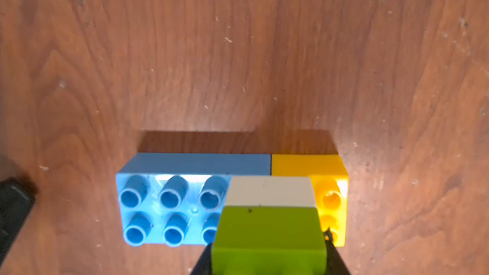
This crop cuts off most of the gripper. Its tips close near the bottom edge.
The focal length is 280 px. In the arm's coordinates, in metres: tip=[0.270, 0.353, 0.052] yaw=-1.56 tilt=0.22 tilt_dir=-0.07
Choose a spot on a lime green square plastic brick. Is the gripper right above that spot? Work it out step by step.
Lime green square plastic brick: at (269, 271)
Going straight down, the gripper lands at: (278, 261)
Gap right in the image ~ -0.003 m
Gap up in the image ~ 0.015 m, ignoring height (the point only appears below the landing spot because of the viewpoint)
Image right, in the arm's axes = (cos(yaw), sin(yaw)) = (cos(-1.56), sin(-1.56)) = (0.011, -1.000)
Image up, in the arm's axes = (-sin(yaw), cos(yaw)) = (1.000, 0.011)
Move = gap right * image right + gap up * image up = -0.003 * (0.011, -1.000) + 0.015 * (1.000, 0.011) = (0.015, 0.003) m
Target = tip + move = (0.270, 0.353) + (0.015, 0.003) = (0.285, 0.356) m
Length of the move = sqrt(0.015**2 + 0.003**2) = 0.015 m
Lined up (within 0.02 m)? 0.015 < 0.02, so yes
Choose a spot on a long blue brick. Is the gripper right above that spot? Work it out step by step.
Long blue brick: at (164, 200)
Going straight down, the gripper lands at: (278, 261)
Gap right in the image ~ -0.046 m
Gap up in the image ~ 0.009 m
Image right, in the arm's axes = (cos(yaw), sin(yaw)) = (cos(-1.56), sin(-1.56)) = (0.011, -1.000)
Image up, in the arm's axes = (-sin(yaw), cos(yaw)) = (1.000, 0.011)
Move = gap right * image right + gap up * image up = -0.046 * (0.011, -1.000) + 0.009 * (1.000, 0.011) = (0.008, 0.046) m
Target = tip + move = (0.270, 0.353) + (0.008, 0.046) = (0.278, 0.399) m
Length of the move = sqrt(0.008**2 + 0.046**2) = 0.047 m
Lined up (within 0.02 m)? 0.047 >= 0.02, so no
